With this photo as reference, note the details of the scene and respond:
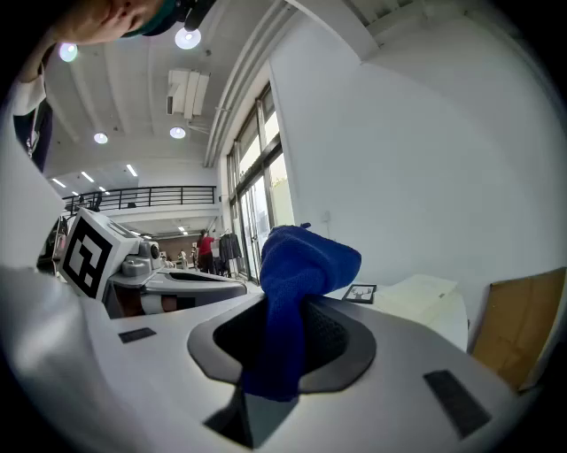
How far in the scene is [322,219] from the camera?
1.12 metres

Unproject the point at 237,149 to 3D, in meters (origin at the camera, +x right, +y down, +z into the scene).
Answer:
(-1.452, -2.434, 3.821)

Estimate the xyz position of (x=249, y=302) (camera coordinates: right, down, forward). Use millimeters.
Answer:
(-23, 51, 81)

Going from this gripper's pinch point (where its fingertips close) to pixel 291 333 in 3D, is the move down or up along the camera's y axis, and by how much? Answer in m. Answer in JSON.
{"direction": "down", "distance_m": 0.025}

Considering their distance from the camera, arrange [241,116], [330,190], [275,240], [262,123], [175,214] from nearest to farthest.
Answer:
[275,240], [330,190], [262,123], [241,116], [175,214]

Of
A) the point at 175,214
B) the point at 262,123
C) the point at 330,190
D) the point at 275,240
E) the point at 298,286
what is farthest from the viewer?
the point at 175,214

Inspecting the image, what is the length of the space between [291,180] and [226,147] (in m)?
4.17

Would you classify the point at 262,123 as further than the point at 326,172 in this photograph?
Yes

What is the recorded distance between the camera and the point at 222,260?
350.2 cm

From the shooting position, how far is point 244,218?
362.2 cm

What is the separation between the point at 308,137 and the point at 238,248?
3310 millimetres

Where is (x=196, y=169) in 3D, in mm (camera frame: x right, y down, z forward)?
(-3584, -2335, 4706)

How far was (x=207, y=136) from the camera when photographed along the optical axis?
160.55 inches

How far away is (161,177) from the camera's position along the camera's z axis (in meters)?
3.81

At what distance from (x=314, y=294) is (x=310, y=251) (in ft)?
0.11

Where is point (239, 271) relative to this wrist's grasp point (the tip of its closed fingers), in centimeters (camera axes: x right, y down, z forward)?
(-142.4, 142.8, 404.0)

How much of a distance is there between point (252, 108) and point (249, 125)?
475 millimetres

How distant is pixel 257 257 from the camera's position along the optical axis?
295.8 centimetres

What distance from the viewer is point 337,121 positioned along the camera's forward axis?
87.9 cm

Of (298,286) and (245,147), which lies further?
(245,147)

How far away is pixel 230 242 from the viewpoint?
3486 mm

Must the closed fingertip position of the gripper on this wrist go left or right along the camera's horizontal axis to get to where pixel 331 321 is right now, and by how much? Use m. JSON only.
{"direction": "right", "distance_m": 0.033}

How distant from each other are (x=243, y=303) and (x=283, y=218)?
2.13m

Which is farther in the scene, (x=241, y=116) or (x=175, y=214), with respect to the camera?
(x=175, y=214)

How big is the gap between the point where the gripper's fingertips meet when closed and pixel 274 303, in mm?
22

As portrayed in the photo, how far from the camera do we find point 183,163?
4.31 metres

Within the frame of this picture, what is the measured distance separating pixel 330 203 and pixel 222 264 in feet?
12.70
